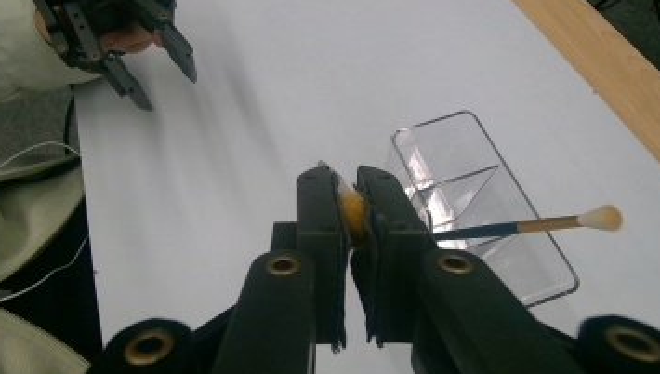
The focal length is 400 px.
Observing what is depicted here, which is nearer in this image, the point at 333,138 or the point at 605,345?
the point at 605,345

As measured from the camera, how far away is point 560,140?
0.387 metres

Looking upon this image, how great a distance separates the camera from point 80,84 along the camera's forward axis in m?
0.410

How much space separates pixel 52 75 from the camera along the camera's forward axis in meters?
0.354

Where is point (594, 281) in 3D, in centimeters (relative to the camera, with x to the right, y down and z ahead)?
(20.8, 7.5, 33.1)

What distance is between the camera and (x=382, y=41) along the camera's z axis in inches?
17.29

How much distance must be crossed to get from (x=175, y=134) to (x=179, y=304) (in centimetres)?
16.2

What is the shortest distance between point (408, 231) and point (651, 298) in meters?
0.346

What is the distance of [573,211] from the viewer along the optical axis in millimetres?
357

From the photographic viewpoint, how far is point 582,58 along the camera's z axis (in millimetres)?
455

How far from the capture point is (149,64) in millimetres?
422

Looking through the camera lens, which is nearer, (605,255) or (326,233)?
(326,233)

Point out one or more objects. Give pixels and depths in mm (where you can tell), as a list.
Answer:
- standing brush (519, 227): 244 mm
- held brush (348, 209)
- holder (528, 267)

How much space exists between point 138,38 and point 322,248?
12.89 inches

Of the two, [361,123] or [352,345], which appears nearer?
[352,345]

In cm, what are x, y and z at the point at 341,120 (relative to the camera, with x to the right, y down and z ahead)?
(1.0, -6.6, 39.4)

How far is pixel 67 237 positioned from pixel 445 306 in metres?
0.415

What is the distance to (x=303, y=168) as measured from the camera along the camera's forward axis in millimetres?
371
